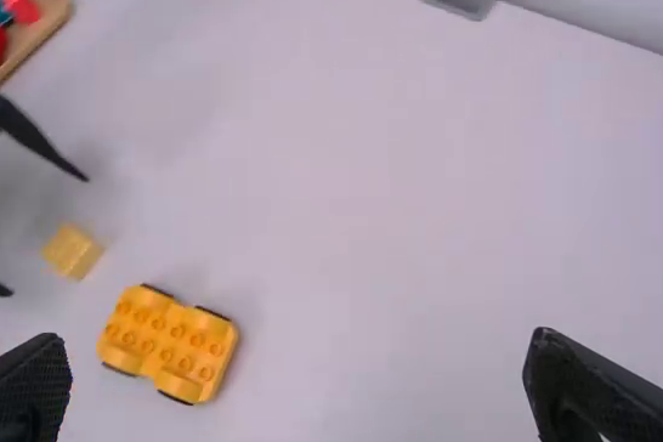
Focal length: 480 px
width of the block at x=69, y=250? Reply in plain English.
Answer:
Width-wise, the block at x=69, y=250 comes in at 3.9 centimeters.
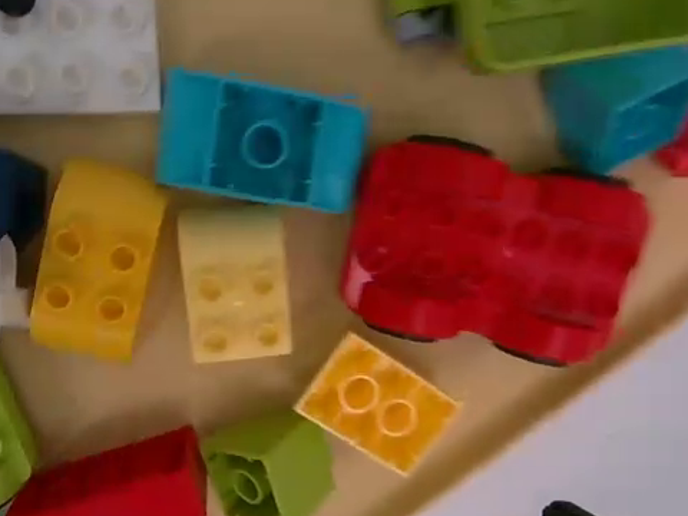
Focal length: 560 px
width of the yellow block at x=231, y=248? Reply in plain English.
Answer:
Width-wise, the yellow block at x=231, y=248 comes in at 3.2 centimeters.
